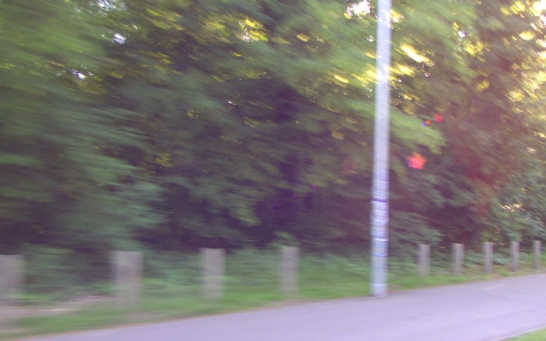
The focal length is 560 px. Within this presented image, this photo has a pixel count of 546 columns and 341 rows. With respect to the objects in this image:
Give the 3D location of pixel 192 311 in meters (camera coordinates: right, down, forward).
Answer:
(-1.16, 1.95, 7.85)

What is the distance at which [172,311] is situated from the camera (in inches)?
300

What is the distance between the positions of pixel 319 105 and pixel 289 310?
16.8ft

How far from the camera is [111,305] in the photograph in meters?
7.55

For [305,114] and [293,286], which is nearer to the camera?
[293,286]

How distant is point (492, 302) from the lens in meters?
10.0

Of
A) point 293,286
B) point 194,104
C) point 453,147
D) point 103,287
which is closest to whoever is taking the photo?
point 103,287

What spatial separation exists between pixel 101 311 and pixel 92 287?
210cm

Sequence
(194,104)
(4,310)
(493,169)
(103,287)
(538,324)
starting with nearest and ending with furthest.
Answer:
(4,310) → (538,324) → (103,287) → (194,104) → (493,169)

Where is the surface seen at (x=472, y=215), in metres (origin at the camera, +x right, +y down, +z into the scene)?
(6.52, 1.45, 18.84)

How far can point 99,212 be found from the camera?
9.43 m

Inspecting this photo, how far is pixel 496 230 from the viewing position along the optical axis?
67.7 feet

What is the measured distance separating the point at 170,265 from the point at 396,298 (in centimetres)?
447

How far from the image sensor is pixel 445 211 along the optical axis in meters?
18.9

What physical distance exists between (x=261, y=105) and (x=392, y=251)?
759cm

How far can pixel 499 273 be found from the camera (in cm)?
1492

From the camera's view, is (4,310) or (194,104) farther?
(194,104)

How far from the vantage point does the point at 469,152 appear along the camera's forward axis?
18723 millimetres

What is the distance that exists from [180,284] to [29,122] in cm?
404

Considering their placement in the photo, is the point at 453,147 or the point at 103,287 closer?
the point at 103,287

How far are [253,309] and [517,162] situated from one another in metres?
13.0

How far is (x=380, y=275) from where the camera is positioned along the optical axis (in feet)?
42.5

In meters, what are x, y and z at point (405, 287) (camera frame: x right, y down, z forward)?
(2.68, 2.30, 11.41)
